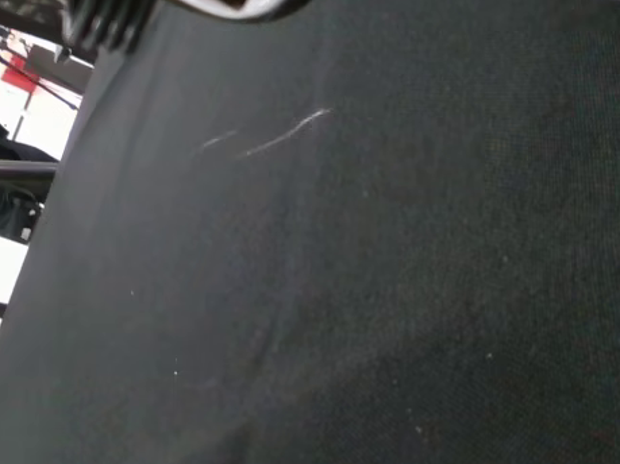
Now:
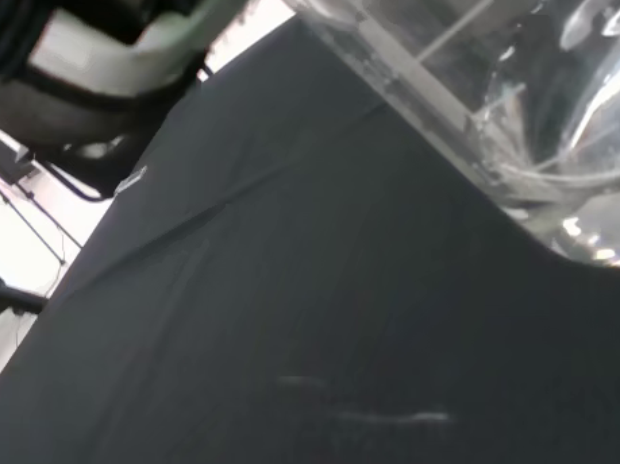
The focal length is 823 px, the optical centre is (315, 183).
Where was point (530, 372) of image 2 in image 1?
[391, 27]
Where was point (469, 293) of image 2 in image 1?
out of view
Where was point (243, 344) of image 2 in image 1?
[179, 128]
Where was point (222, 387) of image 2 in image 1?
[164, 176]
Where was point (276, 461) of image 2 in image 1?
[199, 222]
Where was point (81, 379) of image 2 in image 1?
[77, 219]
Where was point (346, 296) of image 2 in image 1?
[252, 39]
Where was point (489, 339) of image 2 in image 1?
[359, 13]
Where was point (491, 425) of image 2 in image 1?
[357, 98]
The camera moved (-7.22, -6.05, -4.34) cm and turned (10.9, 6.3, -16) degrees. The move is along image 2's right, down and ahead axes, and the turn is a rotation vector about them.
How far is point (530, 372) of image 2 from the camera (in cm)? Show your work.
Match in image 1: (391, 27)
Lens distortion: small
Without the rotation = (391, 27) rotated by (-10.9, -6.3, 16) degrees = (318, 198)
Disparity in x = 318 - 530 = -212 px
Pixels from centre = 318 - 315 = 3 px
Depth = (focal length × move right - pixels from centre × move ahead) / disparity = (823 × (-7.22) - 3 × (-4.34)) / (-212) = (-5942.06 - (-13.02)) / (-212) = -5929.04 / (-212) = 28.0 cm
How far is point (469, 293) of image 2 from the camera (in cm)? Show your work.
Match in image 1: out of view, so can't triangulate
Estimated depth ≈ 33.6 cm
